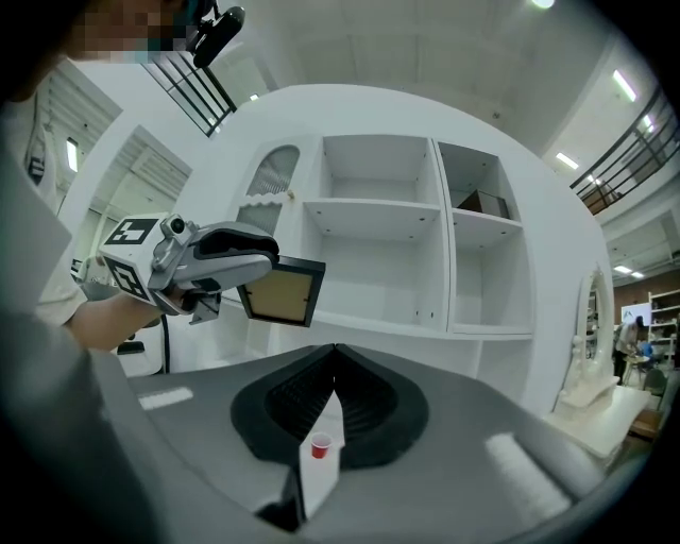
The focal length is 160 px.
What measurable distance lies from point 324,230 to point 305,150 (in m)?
0.314

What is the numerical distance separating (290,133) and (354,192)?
29.63 inches

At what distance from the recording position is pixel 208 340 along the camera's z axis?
0.452 m

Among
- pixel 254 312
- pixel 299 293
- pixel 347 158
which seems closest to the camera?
pixel 299 293

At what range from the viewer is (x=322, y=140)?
0.529m

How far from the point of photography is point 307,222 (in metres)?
0.514

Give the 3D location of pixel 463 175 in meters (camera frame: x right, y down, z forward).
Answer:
(0.530, -0.396, 0.528)

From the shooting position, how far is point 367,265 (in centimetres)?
63.3

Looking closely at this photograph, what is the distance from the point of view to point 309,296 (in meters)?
0.206

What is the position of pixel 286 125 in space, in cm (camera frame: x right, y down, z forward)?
(-40.3, -108.7, 95.1)

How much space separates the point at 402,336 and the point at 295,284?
509 millimetres

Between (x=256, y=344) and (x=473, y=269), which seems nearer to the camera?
(x=473, y=269)

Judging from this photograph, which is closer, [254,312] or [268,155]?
[254,312]

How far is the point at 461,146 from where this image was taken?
414 mm

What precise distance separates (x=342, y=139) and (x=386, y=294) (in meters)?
0.629

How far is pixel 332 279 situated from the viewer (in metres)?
0.642

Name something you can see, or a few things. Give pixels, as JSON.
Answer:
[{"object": "small red cup", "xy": [320, 446]}]

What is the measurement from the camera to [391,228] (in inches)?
21.34
